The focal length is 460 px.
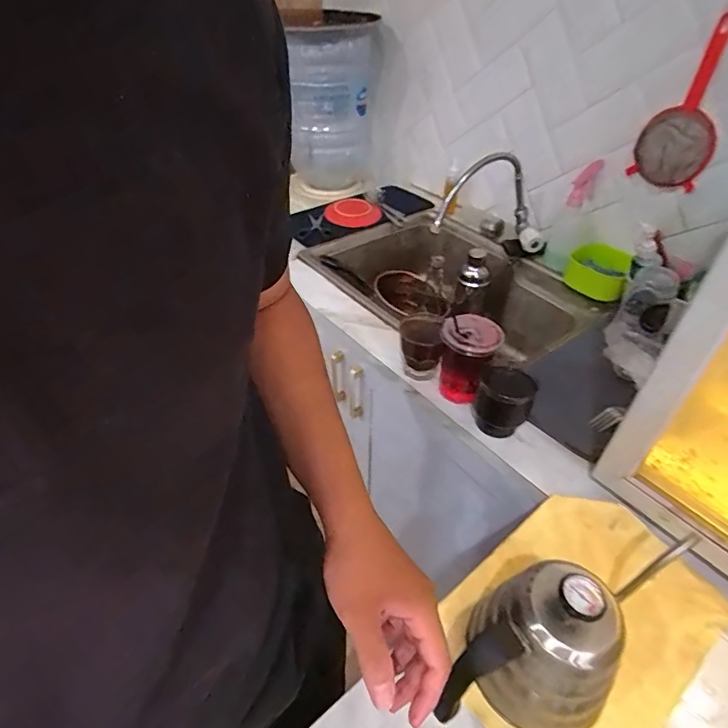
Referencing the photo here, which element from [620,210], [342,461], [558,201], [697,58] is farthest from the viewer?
[558,201]

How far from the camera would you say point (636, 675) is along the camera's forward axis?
1.470ft

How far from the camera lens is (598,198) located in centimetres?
95.8

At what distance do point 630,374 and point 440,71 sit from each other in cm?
87.3

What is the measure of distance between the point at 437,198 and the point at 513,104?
0.985 ft

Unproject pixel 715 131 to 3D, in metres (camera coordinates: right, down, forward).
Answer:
(0.576, -0.382, 0.760)

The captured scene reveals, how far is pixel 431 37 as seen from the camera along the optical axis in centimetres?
112.1

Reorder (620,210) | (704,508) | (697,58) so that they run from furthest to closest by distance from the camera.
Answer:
(620,210) → (697,58) → (704,508)

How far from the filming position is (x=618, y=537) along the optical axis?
553 millimetres

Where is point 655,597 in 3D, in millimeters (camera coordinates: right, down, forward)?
(313, 250, 497)

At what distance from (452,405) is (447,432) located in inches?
1.76

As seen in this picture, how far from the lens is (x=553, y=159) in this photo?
3.206 ft

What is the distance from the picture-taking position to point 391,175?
1.328 metres

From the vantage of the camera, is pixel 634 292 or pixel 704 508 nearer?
pixel 704 508

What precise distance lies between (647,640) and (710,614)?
8.5cm

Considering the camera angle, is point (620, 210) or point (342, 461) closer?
point (342, 461)

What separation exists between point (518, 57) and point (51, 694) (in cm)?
119.8

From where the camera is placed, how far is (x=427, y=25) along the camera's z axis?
111.5 cm

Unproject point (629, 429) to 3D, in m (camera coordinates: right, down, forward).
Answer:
(0.308, 0.076, 0.536)

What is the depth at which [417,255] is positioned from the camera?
119.8cm

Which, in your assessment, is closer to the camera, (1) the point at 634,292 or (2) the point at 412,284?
(1) the point at 634,292

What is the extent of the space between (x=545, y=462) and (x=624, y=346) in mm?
283

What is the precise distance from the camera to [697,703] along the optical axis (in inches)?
17.42
